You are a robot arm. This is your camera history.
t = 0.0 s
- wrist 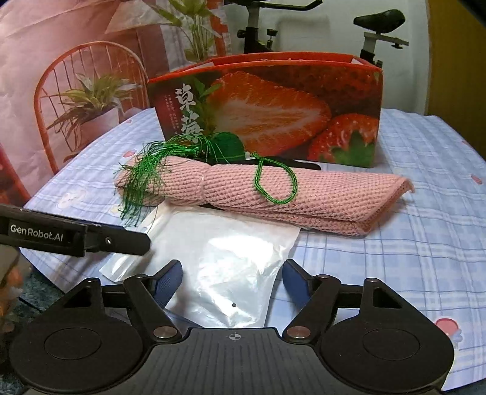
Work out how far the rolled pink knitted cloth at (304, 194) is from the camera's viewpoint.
About 17.4 cm.
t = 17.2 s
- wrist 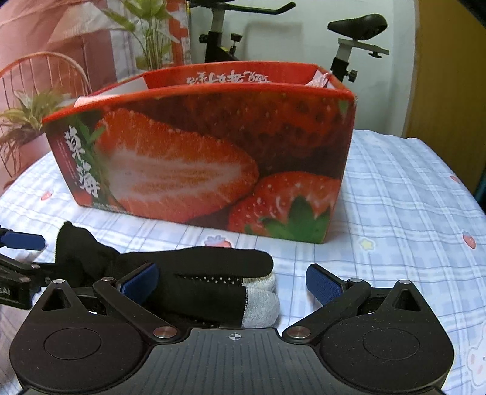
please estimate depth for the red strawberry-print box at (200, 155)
About 15.9 cm.
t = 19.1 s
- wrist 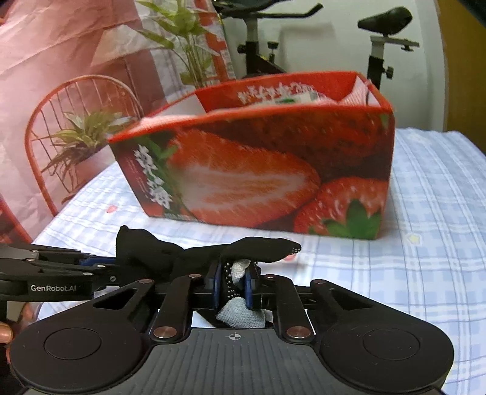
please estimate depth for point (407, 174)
About 24.6 cm.
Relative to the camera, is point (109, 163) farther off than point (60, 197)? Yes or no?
Yes.
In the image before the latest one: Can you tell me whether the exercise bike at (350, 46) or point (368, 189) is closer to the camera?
Point (368, 189).
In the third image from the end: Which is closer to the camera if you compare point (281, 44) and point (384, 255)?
Point (384, 255).
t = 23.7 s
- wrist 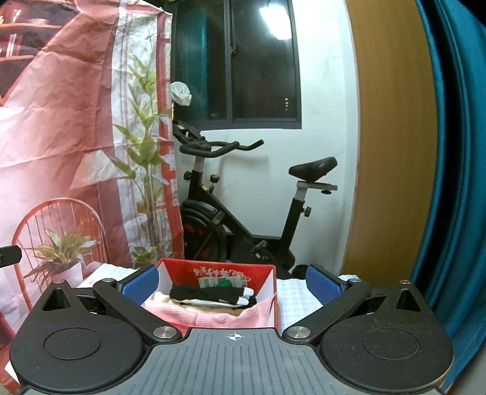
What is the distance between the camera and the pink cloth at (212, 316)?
About 43.9 cm.
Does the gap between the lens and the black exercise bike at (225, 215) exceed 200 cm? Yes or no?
No.
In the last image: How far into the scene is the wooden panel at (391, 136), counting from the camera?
About 57.1 cm.
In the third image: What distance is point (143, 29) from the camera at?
About 55.6 cm.
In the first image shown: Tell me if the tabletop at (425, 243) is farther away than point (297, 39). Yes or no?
No.
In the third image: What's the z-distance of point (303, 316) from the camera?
About 6.4 cm.
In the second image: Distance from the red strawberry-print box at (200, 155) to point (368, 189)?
About 20.7 cm.
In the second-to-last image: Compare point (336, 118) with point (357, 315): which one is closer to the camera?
Point (357, 315).
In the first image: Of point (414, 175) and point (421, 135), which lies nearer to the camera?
Point (414, 175).
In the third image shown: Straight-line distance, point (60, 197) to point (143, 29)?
About 63.2 cm.
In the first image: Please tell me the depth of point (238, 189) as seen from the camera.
About 19.0 cm.
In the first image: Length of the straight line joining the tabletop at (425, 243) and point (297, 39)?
About 135.7 cm.
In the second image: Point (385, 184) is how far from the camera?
About 24.7 cm.
